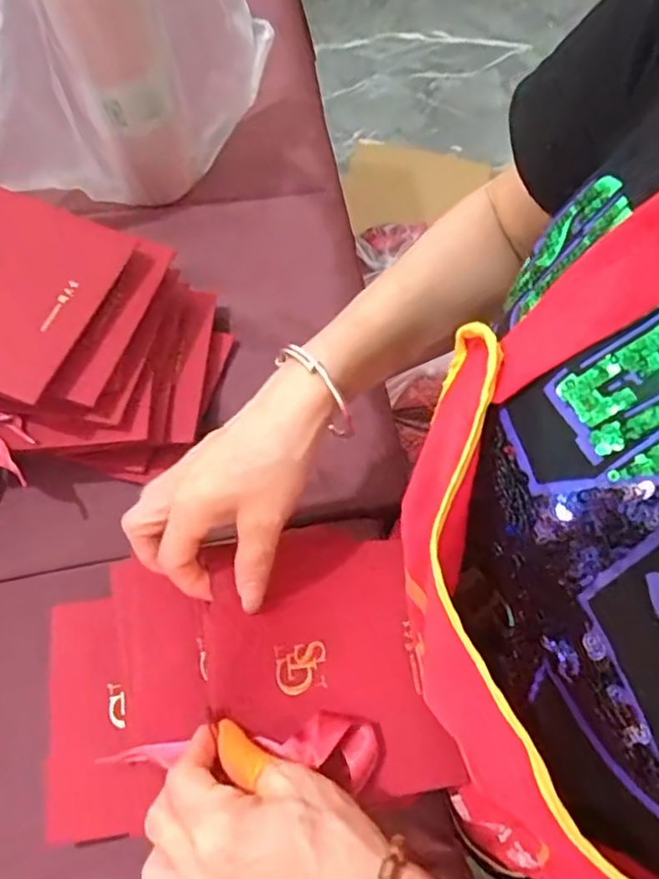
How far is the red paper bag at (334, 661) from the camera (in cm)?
34.9
